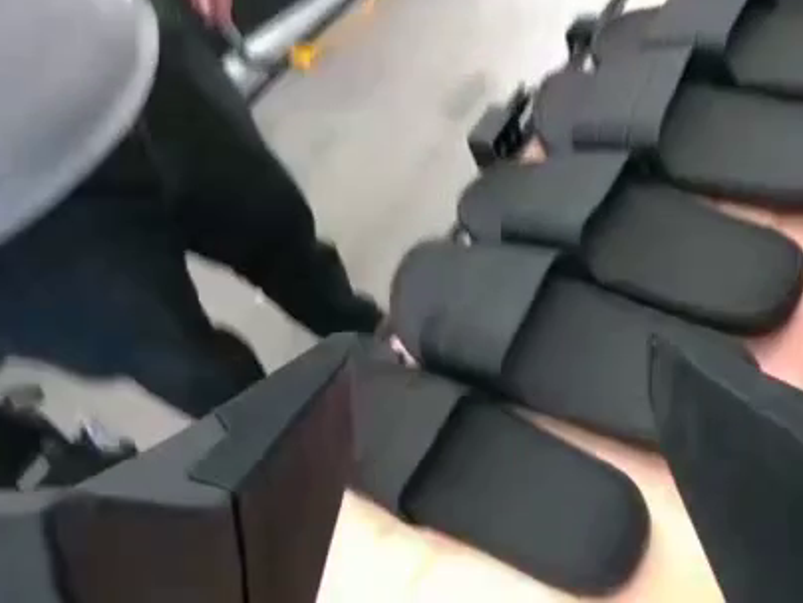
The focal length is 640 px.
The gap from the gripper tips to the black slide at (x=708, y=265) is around 39.3cm.
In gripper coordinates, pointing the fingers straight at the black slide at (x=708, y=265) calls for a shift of 18.1cm right and 11.5cm down.
